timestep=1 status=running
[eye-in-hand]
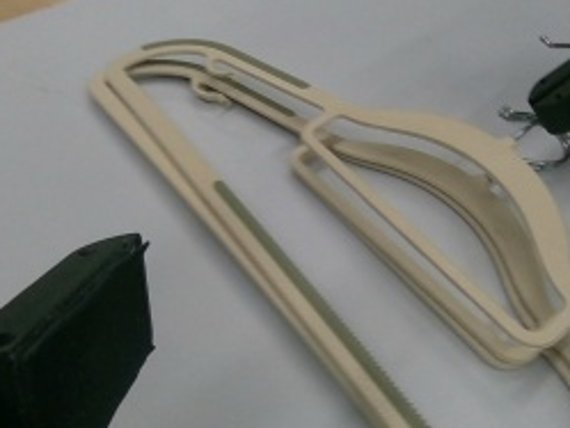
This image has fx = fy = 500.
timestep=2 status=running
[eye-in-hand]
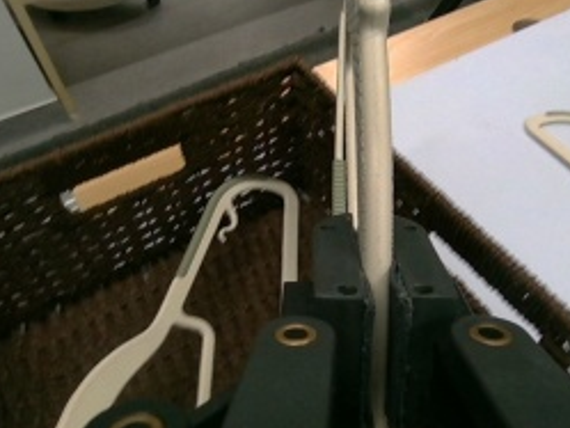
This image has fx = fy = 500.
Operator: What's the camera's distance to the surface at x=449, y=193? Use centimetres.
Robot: About 40.7 centimetres.
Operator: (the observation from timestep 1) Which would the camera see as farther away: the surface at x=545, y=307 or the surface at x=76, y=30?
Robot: The surface at x=76, y=30.
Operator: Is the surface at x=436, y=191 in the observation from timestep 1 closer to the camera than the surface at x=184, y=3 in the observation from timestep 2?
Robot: Yes.
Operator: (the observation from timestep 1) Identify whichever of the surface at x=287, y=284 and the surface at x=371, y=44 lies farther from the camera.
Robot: The surface at x=371, y=44.
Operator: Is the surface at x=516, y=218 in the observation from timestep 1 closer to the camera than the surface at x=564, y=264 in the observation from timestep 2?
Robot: Yes.
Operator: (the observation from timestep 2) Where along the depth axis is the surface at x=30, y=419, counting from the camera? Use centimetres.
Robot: About 30.5 centimetres.
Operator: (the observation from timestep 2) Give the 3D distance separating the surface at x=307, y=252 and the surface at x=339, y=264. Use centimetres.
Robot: About 27.7 centimetres.
